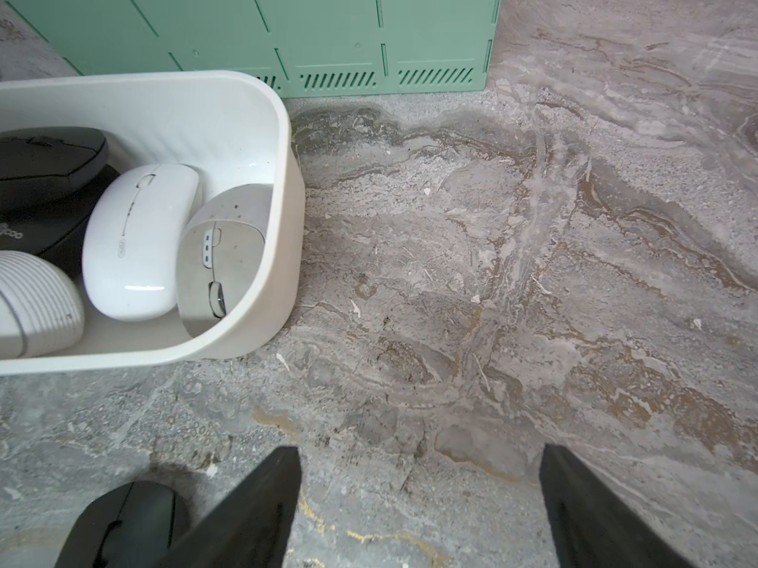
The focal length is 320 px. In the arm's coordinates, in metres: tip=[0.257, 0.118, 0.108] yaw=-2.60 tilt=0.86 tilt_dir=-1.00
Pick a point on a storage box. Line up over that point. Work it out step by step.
Storage box: pixel (319, 48)
Spot straight below the gripper: (438, 444)
Error right in the picture ~ -0.088 m
Error up in the picture ~ 0.253 m
Picture right, in the arm's axes = (cos(yaw), sin(yaw)) = (cos(-2.60), sin(-2.60)) = (-0.857, -0.516)
Picture up, in the arm's axes = (-sin(yaw), cos(yaw)) = (0.516, -0.857)
Move = error right * picture right + error up * picture up = -0.088 * (-0.857, -0.516) + 0.253 * (0.516, -0.857) = (0.206, -0.171) m
Target = tip + move = (0.257, 0.118) + (0.206, -0.171) = (0.463, -0.053) m
Distance to move = sqrt(0.206**2 + (-0.171)**2) = 0.268 m
Lined up to begin with (within 0.02 m)? 0.268 >= 0.02, so no
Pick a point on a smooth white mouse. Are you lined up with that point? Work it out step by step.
Smooth white mouse: pixel (145, 208)
Spot straight below the gripper: (438, 444)
Error right in the picture ~ -0.191 m
Error up in the picture ~ 0.129 m
Picture right, in the arm's axes = (cos(yaw), sin(yaw)) = (cos(-2.60), sin(-2.60)) = (-0.857, -0.516)
Picture up, in the arm's axes = (-sin(yaw), cos(yaw)) = (0.516, -0.857)
Move = error right * picture right + error up * picture up = -0.191 * (-0.857, -0.516) + 0.129 * (0.516, -0.857) = (0.230, -0.012) m
Target = tip + move = (0.257, 0.118) + (0.230, -0.012) = (0.487, 0.106) m
Distance to move = sqrt(0.230**2 + (-0.012)**2) = 0.230 m
Lined up (within 0.02 m)? 0.230 >= 0.02, so no
